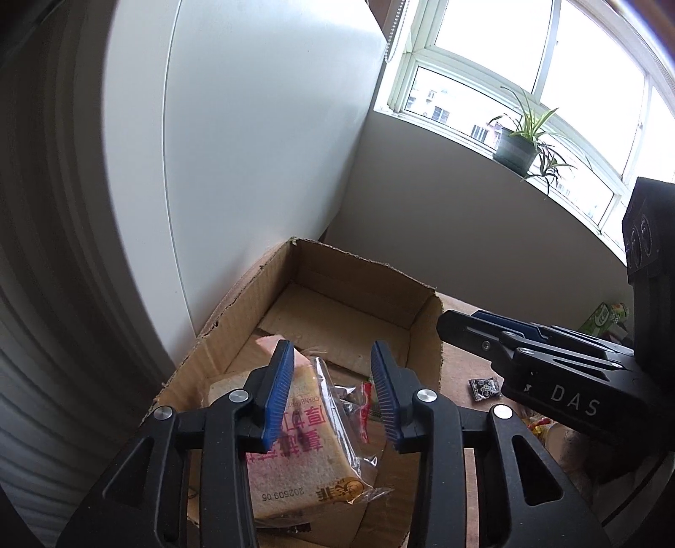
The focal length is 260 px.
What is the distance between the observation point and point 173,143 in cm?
10.6

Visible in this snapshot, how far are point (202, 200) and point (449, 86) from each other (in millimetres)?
1444

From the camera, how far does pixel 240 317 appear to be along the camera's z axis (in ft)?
0.672

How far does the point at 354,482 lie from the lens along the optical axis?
0.346ft

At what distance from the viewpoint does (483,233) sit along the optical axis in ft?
2.163

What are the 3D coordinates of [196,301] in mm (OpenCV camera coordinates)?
(-113, 18, 196)

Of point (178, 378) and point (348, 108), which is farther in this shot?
point (348, 108)

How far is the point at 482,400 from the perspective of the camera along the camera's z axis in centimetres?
23.4

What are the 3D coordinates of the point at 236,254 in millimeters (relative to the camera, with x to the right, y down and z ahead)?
(-94, -25, 243)

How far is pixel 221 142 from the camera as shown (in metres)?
0.147

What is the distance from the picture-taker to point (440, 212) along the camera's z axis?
67.0 centimetres

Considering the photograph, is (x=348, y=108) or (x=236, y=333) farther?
(x=348, y=108)

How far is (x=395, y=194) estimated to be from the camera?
26.88 inches

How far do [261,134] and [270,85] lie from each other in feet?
0.148

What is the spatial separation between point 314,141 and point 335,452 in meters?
0.350

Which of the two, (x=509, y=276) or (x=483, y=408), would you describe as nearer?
(x=483, y=408)

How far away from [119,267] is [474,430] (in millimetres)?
170
